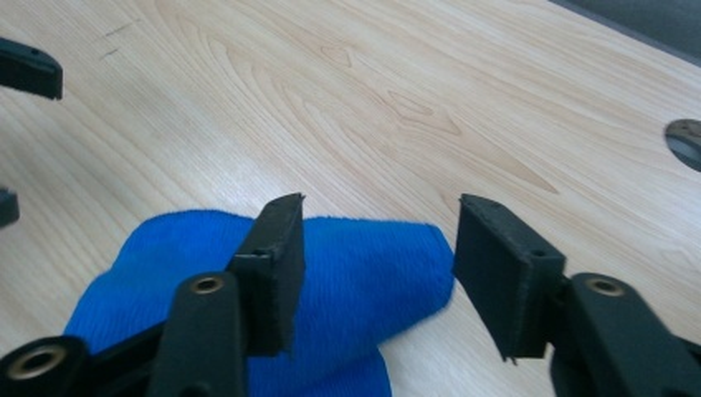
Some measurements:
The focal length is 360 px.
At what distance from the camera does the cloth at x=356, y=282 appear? 13.6 centimeters.
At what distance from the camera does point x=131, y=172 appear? 22.5 centimeters.
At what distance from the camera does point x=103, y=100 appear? 25.3 centimeters.
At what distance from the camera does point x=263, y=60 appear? 27.6 centimeters.
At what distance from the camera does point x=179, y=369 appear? 4.8 centimeters.
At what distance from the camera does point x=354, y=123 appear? 24.9 centimeters.
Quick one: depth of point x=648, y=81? 27.9 centimeters.
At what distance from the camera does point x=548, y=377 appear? 17.6 centimeters.
